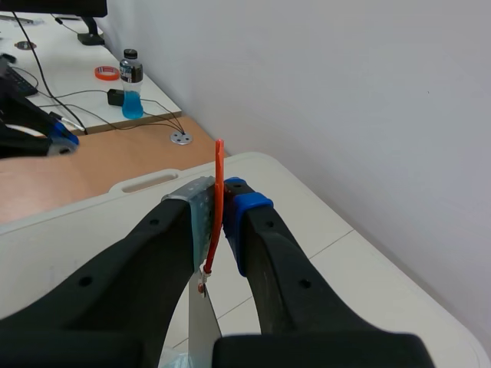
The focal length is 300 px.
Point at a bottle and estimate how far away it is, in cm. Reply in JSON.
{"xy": [130, 67], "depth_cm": 89.9}
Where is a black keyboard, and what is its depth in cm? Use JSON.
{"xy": [24, 87], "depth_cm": 97.6}
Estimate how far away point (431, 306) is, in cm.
47.3
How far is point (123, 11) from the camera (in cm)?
126.0
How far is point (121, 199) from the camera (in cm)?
49.2
